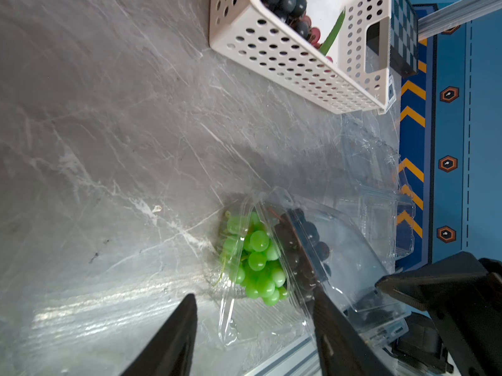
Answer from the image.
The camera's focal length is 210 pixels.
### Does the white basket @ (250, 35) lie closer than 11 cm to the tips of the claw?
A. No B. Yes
A.

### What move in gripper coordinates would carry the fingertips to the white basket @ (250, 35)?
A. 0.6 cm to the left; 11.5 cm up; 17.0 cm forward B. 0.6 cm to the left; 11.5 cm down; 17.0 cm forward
A.

